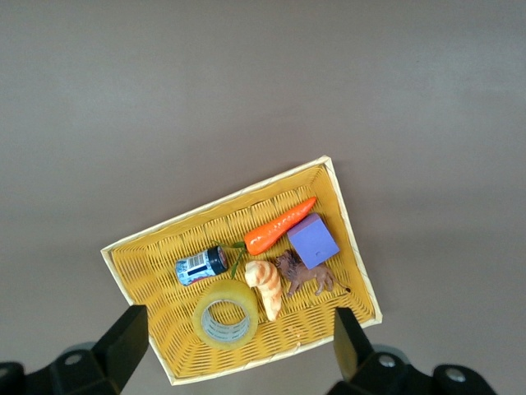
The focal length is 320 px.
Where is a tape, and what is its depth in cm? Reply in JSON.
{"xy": [223, 336], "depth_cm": 55.9}
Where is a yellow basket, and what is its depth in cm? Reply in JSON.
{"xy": [141, 259], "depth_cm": 55.9}
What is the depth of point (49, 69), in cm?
51.2
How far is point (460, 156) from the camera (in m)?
0.526
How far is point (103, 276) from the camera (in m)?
0.580
